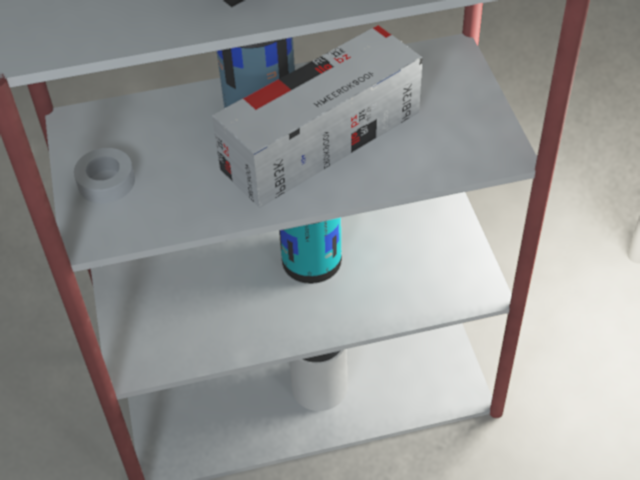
the box at pixel x=317, y=114 camera distance: 93 cm.
the point at x=82, y=163 camera distance: 97 cm.
the point at x=164, y=45 camera distance: 77 cm.
the point at x=278, y=373 camera distance: 136 cm.
the point at x=390, y=413 camera distance: 132 cm.
the point at x=85, y=118 camera distance: 104 cm.
